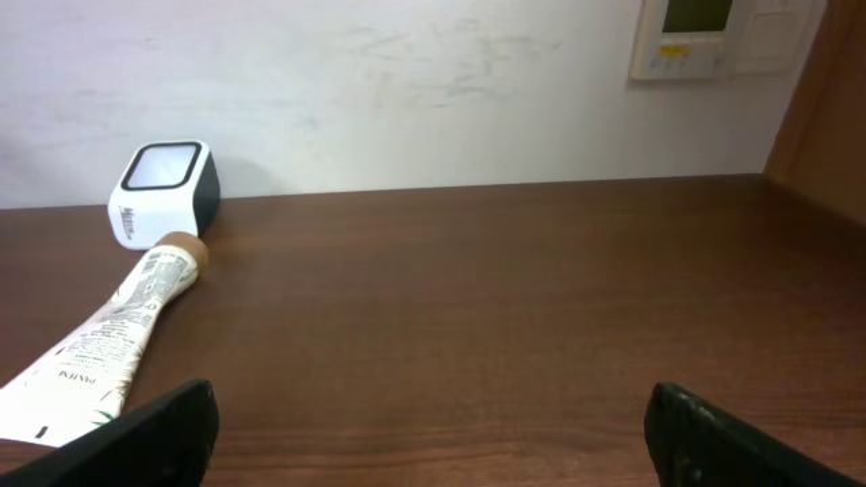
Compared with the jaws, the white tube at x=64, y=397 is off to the left.
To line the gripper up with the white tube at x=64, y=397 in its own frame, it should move 23.7 cm to the left and 13.7 cm down.
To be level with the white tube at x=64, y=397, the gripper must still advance 14.1 cm.
